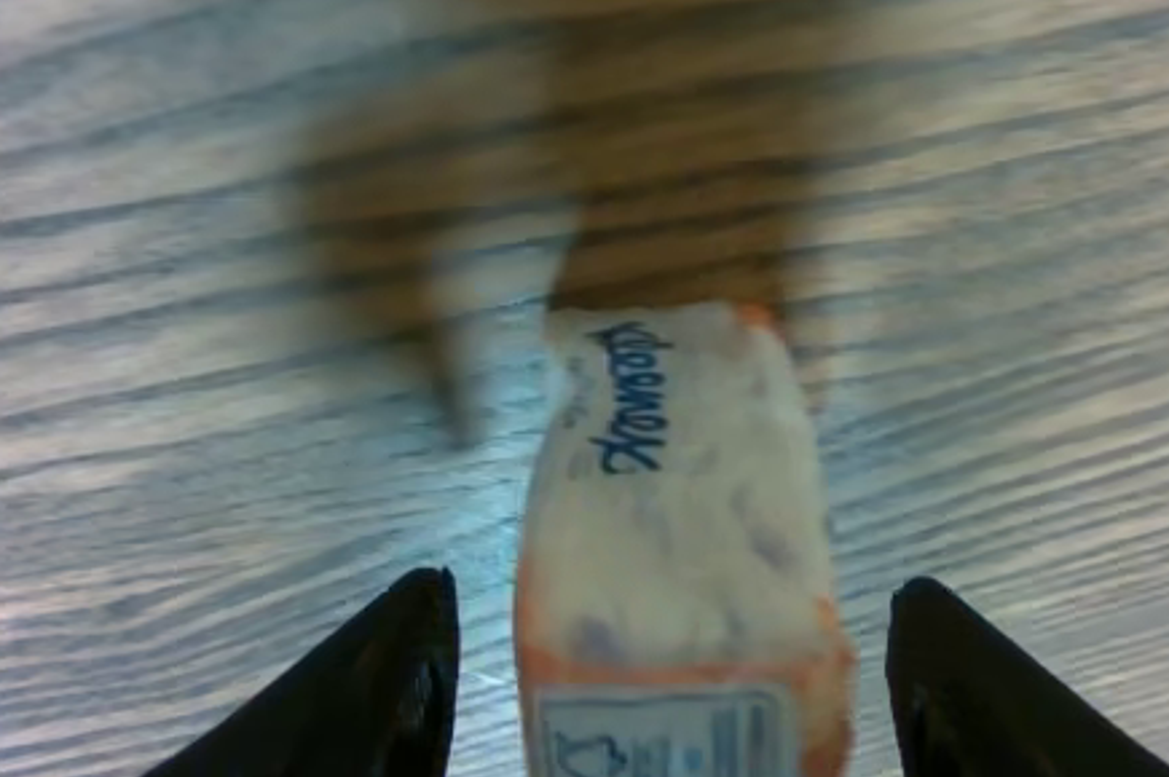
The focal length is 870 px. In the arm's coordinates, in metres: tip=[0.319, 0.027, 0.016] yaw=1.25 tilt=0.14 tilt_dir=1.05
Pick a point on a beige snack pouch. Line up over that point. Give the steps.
Beige snack pouch: pixel (685, 660)
Where the gripper would land: (656, 483)
Offset right in the image ~ -0.003 m
Offset up in the image ~ 0.014 m (as if seen from straight overhead; perspective puts the point's pixel below the landing spot)
Image right, in the arm's axes = (cos(yaw), sin(yaw)) = (cos(1.25), sin(1.25)) = (0.315, 0.949)
Image up, in the arm's axes = (-sin(yaw), cos(yaw)) = (-0.949, 0.315)
Move = offset right * image right + offset up * image up = -0.003 * (0.315, 0.949) + 0.014 * (-0.949, 0.315) = (-0.014, 0.002) m
Target = tip + move = (0.319, 0.027) + (-0.014, 0.002) = (0.305, 0.029) m
Distance to move = sqrt((-0.014)**2 + 0.002**2) = 0.014 m
Lined up to begin with (within 0.02 m)? 0.014 < 0.02, so yes
